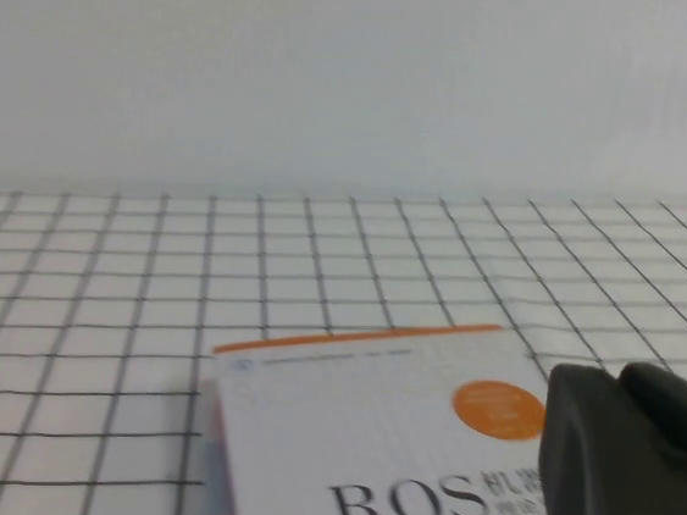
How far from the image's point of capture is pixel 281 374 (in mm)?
432

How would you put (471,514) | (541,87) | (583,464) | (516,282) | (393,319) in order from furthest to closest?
(541,87) → (516,282) → (393,319) → (471,514) → (583,464)

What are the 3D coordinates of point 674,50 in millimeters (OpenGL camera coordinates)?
(333, 209, -764)

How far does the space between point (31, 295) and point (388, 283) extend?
29.2 centimetres

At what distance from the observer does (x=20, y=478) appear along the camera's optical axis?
412mm

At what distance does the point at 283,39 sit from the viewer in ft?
2.356

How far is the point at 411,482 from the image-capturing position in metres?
0.357

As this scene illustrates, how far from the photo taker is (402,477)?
35.9 cm

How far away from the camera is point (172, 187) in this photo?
30.90 inches

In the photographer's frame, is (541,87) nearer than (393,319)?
No

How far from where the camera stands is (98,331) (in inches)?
21.56

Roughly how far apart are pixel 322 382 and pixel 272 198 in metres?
0.394

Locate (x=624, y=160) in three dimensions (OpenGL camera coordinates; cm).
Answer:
(30.2, 10.5, -81.2)

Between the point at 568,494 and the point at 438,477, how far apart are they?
0.267m

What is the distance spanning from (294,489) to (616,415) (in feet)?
0.906

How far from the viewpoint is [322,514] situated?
1.104 feet

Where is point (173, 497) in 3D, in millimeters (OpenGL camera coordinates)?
(-93, -132, -405)

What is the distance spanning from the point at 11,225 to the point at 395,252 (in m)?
0.366

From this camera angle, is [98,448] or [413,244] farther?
[413,244]

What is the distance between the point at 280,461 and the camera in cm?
36.7

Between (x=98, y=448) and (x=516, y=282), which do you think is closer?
(x=98, y=448)

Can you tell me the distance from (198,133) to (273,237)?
0.484 ft

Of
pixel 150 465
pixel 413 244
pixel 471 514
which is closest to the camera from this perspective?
pixel 471 514
